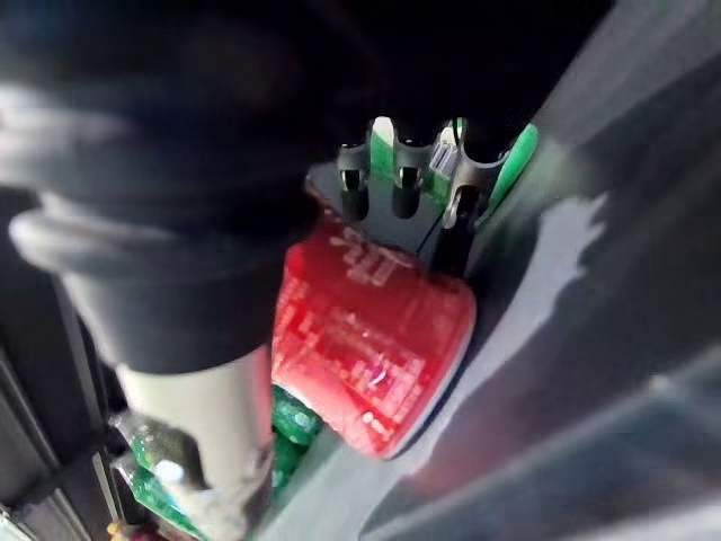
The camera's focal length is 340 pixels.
Q1. What's the z-distance of the spot at (364, 494) from the camera?
1. 214 millimetres
2. 116 millimetres
A1. 2

Q2. depth of the spot at (443, 322)
1. 100 millimetres
2. 190 millimetres
A2. 1

Q3. Is the spot at (674, 260) less than 90 millimetres away from where the picture was taken?
1. Yes
2. No
A3. 1

Q4. how far away is the spot at (395, 460) from the camera in this shot
1. 107 millimetres
2. 53 millimetres
A4. 1

